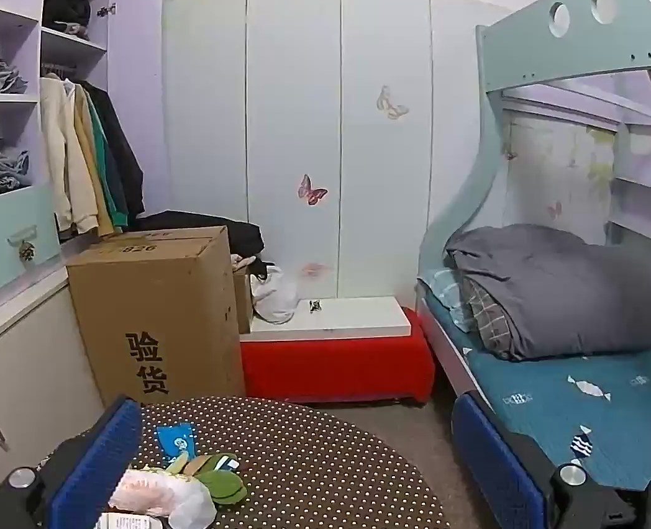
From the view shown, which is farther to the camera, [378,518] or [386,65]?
[386,65]

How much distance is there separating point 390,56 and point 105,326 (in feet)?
4.967

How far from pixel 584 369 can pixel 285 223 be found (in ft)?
4.416

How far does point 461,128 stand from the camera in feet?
5.170

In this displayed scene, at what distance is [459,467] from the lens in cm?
122.0

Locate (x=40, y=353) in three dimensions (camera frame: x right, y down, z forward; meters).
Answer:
(-0.770, 0.231, 0.805)

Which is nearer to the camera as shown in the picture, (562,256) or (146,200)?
(562,256)

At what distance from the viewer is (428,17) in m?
1.416

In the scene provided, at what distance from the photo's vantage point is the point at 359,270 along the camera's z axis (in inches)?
69.21

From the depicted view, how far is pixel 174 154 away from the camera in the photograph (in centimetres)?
154.7

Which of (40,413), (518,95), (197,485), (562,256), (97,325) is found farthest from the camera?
(518,95)

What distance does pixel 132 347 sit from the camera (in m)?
1.023

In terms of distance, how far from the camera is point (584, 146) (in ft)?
5.193

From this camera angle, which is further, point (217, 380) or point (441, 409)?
point (441, 409)

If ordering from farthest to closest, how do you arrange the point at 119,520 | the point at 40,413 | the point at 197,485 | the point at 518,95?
the point at 518,95 → the point at 40,413 → the point at 197,485 → the point at 119,520

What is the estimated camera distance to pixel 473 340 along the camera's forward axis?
1.286 m

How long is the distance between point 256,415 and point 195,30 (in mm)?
1585

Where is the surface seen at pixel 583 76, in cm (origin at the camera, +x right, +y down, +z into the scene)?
(75.5, -55.5, 82.3)

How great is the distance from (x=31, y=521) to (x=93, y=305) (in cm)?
112.2

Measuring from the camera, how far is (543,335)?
1.099 m

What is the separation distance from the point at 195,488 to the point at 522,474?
380 mm

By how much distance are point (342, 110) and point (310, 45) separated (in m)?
0.325

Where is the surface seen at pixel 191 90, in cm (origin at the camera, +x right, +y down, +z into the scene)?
(-56.4, -76.7, 147.0)
